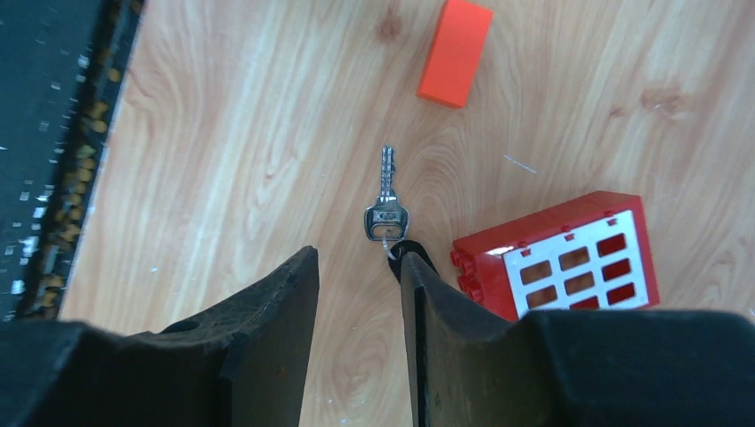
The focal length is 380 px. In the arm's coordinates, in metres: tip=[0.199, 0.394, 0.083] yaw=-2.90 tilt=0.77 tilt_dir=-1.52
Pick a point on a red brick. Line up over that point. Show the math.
Red brick: pixel (455, 52)
Spot straight below the gripper: (342, 229)
Offset right in the image ≈ 0.058 m
Offset up in the image ≈ 0.092 m
Image right, in the arm's axes = (cos(yaw), sin(yaw)) = (cos(-2.90), sin(-2.90)) = (-0.971, -0.239)
Image up, in the arm's axes = (-sin(yaw), cos(yaw)) = (0.239, -0.971)
Move = offset right × image right + offset up × image up = 0.058 × (-0.971, -0.239) + 0.092 × (0.239, -0.971) = (-0.034, -0.103) m
Target = tip + move = (0.199, 0.394) + (-0.034, -0.103) = (0.165, 0.291) m
Length of the move = √((-0.034)² + (-0.103)²) = 0.108 m
Lined up before the move (within 0.02 m)? 0.108 ≥ 0.02, so no
